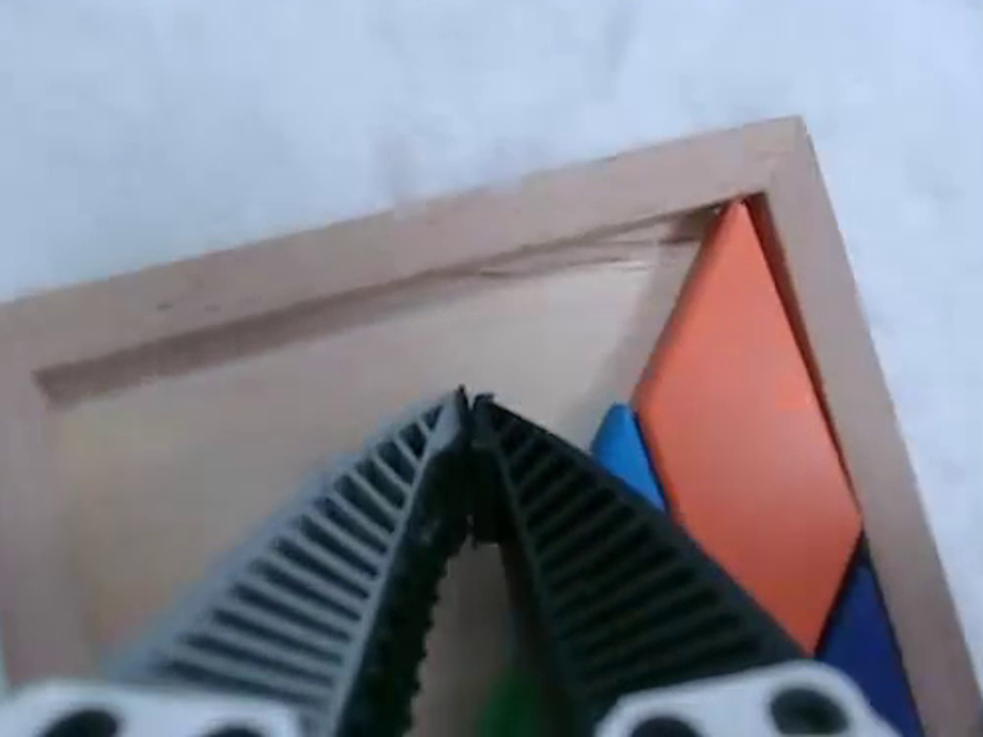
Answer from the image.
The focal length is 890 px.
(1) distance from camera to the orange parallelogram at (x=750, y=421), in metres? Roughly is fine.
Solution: I'd say 0.12 m.
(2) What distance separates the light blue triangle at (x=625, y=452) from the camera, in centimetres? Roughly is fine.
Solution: 12 cm from the camera.
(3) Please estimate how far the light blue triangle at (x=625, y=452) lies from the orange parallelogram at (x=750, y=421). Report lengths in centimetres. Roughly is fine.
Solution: Somewhere around 2 cm.
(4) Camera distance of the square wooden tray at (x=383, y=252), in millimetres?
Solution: 125 mm.
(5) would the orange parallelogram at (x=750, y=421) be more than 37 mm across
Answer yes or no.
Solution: No
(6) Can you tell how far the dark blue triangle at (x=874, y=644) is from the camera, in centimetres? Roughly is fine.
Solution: Its depth is about 12 cm.
